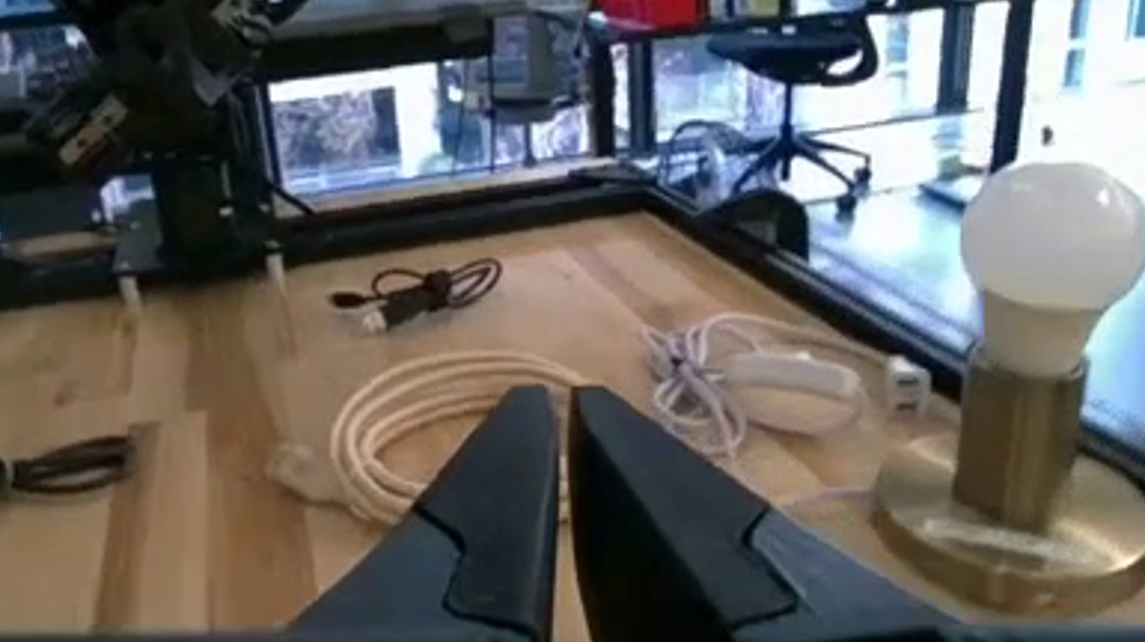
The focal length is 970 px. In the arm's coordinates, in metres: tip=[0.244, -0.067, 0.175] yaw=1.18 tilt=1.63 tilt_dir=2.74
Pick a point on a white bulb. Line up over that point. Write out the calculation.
White bulb: pixel (1060, 230)
Going straight down, the gripper lands: below the image
Offset right in the image ~ 0.179 m
Offset up in the image ~ 0.210 m
Image right, in the arm's axes = (cos(yaw), sin(yaw)) = (cos(1.18), sin(1.18)) = (0.381, 0.925)
Image up, in the arm's axes = (-sin(yaw), cos(yaw)) = (-0.925, 0.381)
Move = offset right * image right + offset up * image up = 0.179 * (0.381, 0.925) + 0.210 * (-0.925, 0.381) = (-0.126, 0.246) m
New position = tip + move = (0.244, -0.067) + (-0.126, 0.246) = (0.118, 0.179) m
Distance to move = sqrt((-0.126)**2 + 0.246**2) = 0.276 m
Lined up before the move (within 0.02 m)? 0.276 >= 0.02, so no
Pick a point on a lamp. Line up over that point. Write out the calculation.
Lamp: pixel (1012, 518)
Going straight down, the gripper lands: below the image
Offset right in the image ~ 0.175 m
Offset up in the image ~ 0.217 m
Image right, in the arm's axes = (cos(yaw), sin(yaw)) = (cos(1.18), sin(1.18)) = (0.381, 0.925)
Image up, in the arm's axes = (-sin(yaw), cos(yaw)) = (-0.925, 0.381)
Move = offset right * image right + offset up * image up = 0.175 * (0.381, 0.925) + 0.217 * (-0.925, 0.381) = (-0.134, 0.245) m
New position = tip + move = (0.244, -0.067) + (-0.134, 0.245) = (0.110, 0.178) m
Distance to move = sqrt((-0.134)**2 + 0.245**2) = 0.279 m
Lined up before the move (within 0.02 m)? 0.279 >= 0.02, so no
